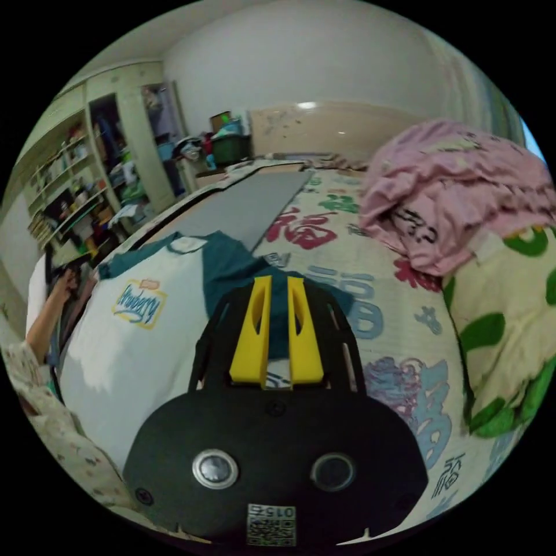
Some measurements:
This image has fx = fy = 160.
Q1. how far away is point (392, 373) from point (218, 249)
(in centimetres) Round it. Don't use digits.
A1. seventy-three centimetres

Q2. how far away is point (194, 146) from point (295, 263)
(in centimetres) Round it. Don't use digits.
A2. three hundred eighty-nine centimetres

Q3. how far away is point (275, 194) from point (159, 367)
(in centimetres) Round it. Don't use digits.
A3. one hundred nineteen centimetres

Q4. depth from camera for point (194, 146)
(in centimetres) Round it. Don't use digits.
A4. two hundred forty-seven centimetres

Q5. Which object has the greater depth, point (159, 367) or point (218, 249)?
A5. point (218, 249)

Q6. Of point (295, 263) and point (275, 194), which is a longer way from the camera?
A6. point (275, 194)

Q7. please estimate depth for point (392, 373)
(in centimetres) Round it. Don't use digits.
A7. thirty centimetres

